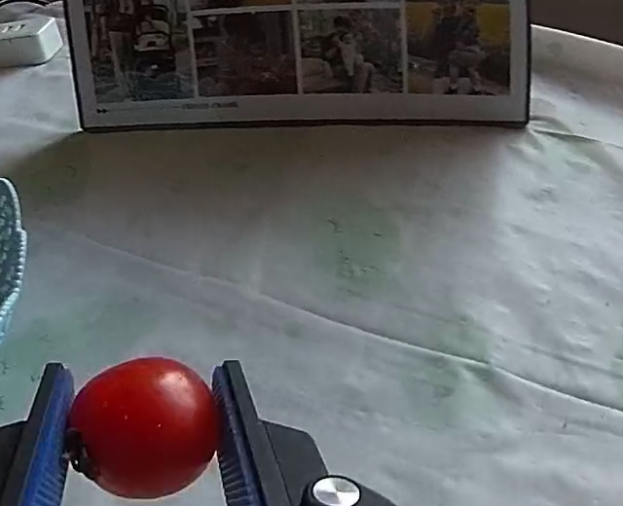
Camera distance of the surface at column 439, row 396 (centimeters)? About 22.3 centimeters.
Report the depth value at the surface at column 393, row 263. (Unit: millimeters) 275 millimeters.
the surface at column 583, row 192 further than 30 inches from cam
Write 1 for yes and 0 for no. 0
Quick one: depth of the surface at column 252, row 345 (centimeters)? The surface at column 252, row 345 sits about 24.2 centimeters away.
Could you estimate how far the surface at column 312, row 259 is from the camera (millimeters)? Approximately 277 millimeters.
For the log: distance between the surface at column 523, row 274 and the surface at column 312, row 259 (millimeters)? They're about 100 millimeters apart.
